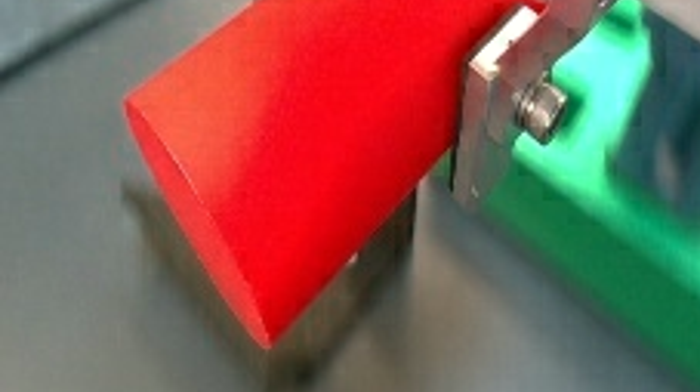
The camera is 23 cm above the table.
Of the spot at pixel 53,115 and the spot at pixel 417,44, the spot at pixel 53,115 is lower.
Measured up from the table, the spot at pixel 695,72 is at 11 cm.
